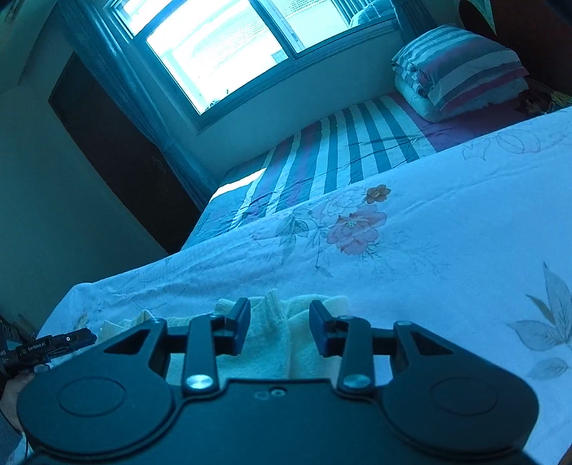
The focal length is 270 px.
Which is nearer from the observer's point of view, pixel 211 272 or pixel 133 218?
pixel 211 272

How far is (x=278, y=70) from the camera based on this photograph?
4.833 feet

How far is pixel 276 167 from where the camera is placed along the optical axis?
4.652 feet

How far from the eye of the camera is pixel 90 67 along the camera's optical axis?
131.0 centimetres

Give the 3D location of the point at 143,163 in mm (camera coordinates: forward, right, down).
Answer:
(2051, -1204, -703)

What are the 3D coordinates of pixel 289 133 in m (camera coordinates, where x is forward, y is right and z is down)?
(1.732, 0.056, -0.757)

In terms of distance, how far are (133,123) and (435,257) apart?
7.050 feet

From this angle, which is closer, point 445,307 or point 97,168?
point 445,307

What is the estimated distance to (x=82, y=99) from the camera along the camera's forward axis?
1655mm

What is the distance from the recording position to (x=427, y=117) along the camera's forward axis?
0.885 m

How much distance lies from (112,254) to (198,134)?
1.452 m

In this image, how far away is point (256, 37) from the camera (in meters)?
1.396

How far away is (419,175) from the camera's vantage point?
0.786 ft

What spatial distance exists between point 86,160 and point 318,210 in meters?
2.847

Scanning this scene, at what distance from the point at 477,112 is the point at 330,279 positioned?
1.044 m

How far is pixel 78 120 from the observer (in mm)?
1802

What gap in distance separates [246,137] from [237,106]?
236mm

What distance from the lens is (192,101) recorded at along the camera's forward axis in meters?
1.741

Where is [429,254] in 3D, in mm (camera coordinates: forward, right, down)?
(174, 108, 8)

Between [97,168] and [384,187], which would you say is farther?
[97,168]

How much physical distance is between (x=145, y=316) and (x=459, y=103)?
113.1cm

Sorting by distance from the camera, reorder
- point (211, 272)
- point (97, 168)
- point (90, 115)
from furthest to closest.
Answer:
point (97, 168) > point (90, 115) > point (211, 272)

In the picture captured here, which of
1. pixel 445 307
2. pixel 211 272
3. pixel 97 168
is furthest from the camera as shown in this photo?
pixel 97 168
